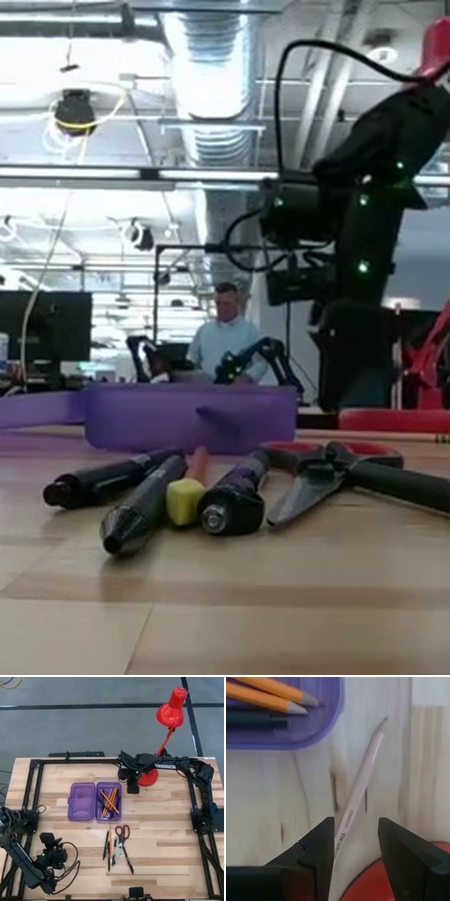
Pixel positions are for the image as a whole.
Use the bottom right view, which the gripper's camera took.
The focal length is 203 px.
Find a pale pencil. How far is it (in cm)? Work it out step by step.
Pixel: (359, 789)
Edge pixels: (334, 857), (385, 717)
Size in pixels = sqrt((385 - 334)^2 + (857 - 717)^2) = 149 px
Physical size ≈ 10.0 cm
Distance = focal length * physical size / size in pixels = 203 * 10.0 / 149 = 13.6 cm
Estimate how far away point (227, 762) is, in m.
0.12
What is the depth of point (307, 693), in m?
0.12
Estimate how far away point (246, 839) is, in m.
0.13
